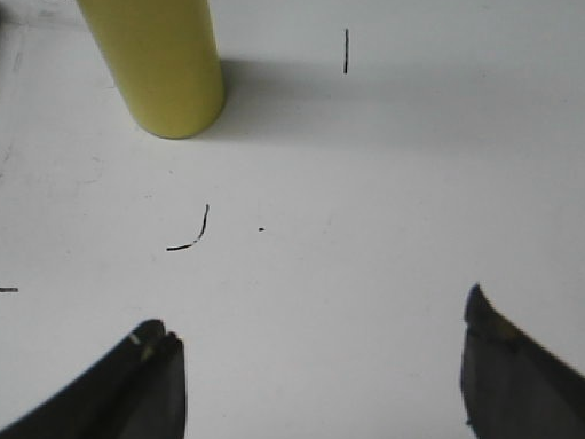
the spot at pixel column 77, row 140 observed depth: 36.1 cm
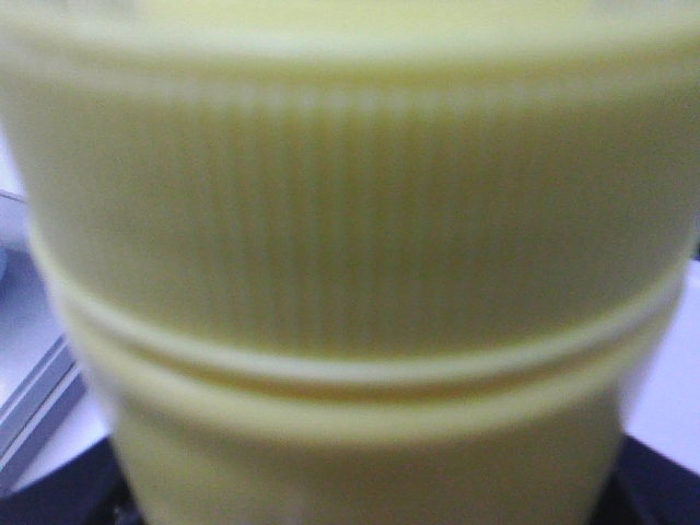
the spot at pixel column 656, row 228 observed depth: 16.3 cm
